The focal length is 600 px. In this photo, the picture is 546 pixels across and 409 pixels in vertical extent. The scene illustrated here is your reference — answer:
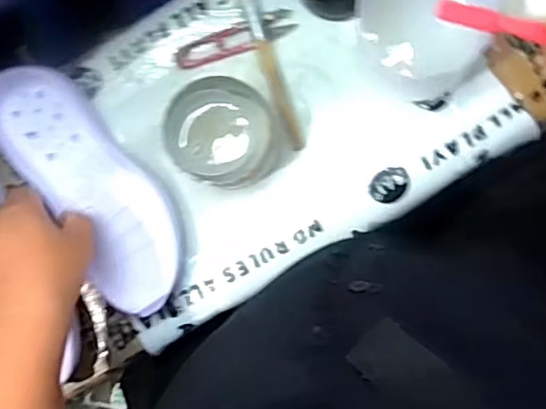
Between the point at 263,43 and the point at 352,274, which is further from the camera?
the point at 263,43

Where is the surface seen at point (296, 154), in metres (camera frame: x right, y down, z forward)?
(0.020, -0.042, 0.497)

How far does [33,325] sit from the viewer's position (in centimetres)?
39.1

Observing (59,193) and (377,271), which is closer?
(377,271)

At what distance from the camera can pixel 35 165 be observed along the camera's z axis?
1.614ft

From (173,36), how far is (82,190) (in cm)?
14.8

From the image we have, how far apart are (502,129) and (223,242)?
24.7cm

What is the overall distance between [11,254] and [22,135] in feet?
0.424

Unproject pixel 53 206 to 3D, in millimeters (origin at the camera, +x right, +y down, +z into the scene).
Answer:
(-173, 2, 486)

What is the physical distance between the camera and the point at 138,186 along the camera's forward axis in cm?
50.2

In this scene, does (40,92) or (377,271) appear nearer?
(377,271)

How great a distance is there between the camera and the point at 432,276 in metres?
0.381

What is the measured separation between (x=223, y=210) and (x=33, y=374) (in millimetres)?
189

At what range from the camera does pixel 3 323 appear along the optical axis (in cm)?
38.4

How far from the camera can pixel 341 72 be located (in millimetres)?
498

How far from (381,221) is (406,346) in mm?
200

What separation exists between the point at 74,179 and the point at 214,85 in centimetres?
14.1

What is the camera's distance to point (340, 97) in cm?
49.8

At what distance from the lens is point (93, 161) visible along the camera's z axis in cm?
49.9

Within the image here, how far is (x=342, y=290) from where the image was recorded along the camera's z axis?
366 millimetres

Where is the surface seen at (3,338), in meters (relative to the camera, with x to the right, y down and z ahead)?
(-0.166, 0.083, 0.381)
